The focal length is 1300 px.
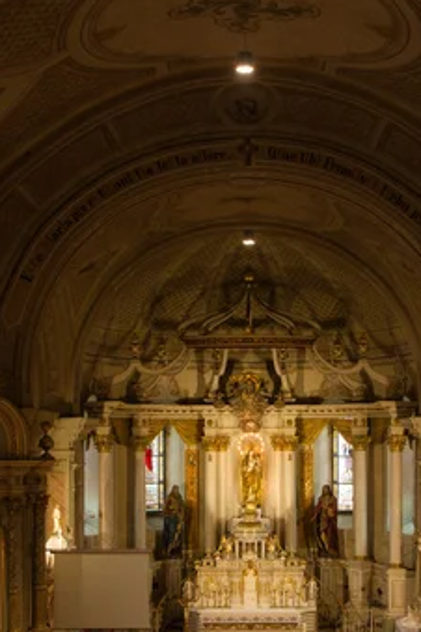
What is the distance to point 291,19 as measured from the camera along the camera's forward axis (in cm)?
1811

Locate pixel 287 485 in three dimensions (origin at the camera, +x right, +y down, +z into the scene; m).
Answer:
(1.95, 4.27, 32.45)

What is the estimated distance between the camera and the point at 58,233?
2283cm

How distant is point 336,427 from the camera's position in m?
32.6

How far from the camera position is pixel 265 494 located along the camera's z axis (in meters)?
32.5

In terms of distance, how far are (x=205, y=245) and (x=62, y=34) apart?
1390 cm

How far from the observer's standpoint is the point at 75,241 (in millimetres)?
23081

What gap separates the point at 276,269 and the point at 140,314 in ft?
11.7

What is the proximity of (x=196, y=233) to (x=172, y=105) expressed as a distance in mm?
6996

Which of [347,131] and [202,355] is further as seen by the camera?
[202,355]

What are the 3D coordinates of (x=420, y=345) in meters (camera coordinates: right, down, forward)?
(4.50, 0.64, 27.72)

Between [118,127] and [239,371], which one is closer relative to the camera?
[118,127]

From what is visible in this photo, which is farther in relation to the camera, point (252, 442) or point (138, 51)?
point (252, 442)

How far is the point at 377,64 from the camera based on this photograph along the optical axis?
19532mm

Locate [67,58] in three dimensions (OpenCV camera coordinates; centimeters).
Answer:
(-202, -364, 1882)

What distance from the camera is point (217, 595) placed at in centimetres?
2961

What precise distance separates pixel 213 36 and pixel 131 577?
31.0 ft

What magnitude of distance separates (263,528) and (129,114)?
12.8 m

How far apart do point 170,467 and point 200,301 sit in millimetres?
4408

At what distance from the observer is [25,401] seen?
75.6 feet

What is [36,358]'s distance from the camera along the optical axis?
23686 millimetres
